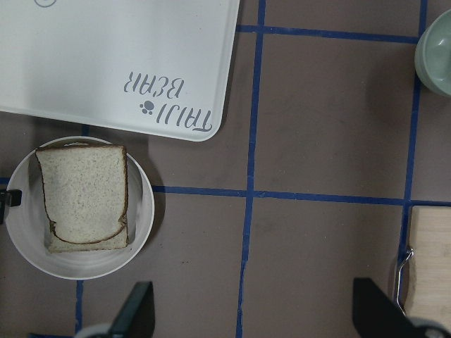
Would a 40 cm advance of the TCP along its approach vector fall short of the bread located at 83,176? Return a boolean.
false
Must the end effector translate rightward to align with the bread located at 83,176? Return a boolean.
false
